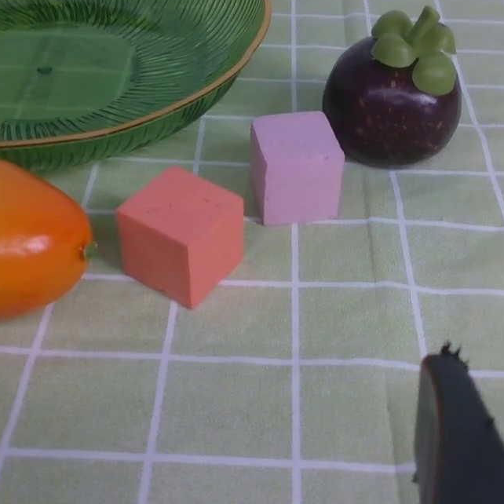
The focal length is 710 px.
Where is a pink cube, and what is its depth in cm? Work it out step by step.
Pixel: (298, 159)
Edge pixels: (294, 113), (302, 223)
Size in the image = sqrt((302 - 294)^2 + (223 - 113)^2) = 110 px
True size ≈ 4.8 cm
Distance from the camera = focal length * true size / size in the image = 710 * 4.8 / 110 = 31.0 cm
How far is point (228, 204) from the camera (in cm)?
27.2
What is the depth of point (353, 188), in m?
0.33
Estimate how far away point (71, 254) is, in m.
0.25
